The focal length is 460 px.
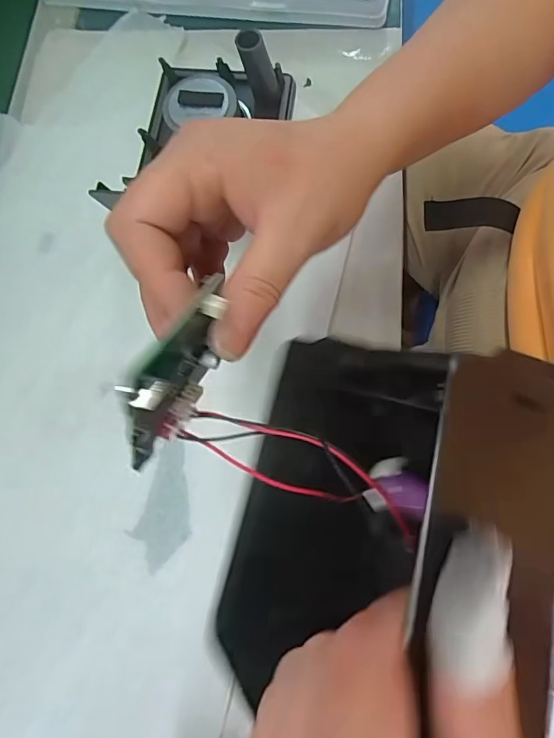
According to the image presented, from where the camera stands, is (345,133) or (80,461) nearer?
(345,133)

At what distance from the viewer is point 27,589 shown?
0.358m

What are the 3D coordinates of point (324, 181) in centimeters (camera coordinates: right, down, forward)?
(2.0, -7.8, 17.7)

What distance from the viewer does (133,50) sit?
39.7cm

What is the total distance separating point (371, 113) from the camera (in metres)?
0.205

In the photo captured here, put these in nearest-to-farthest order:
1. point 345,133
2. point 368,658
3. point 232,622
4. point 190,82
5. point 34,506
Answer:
1. point 368,658
2. point 345,133
3. point 232,622
4. point 190,82
5. point 34,506

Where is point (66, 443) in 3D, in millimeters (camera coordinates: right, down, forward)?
(-136, 42, 367)

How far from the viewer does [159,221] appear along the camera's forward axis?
0.561ft

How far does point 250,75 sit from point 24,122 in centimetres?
19.6

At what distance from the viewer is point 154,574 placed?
0.345 meters

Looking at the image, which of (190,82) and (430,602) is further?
(190,82)

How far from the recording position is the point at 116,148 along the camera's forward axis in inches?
15.34

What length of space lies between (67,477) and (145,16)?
15.15 inches

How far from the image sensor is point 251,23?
37.7 centimetres

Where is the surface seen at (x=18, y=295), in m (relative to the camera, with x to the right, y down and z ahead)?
(-0.187, -0.064, 0.388)

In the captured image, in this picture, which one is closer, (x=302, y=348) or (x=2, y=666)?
(x=302, y=348)

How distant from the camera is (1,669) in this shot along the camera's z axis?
0.353 metres

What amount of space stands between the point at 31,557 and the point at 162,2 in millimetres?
444

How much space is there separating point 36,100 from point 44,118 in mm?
21

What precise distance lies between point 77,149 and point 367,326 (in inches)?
11.12

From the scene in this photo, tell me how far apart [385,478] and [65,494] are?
22.5cm

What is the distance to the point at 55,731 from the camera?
0.342 metres

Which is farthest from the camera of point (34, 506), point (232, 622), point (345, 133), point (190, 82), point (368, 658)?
point (34, 506)
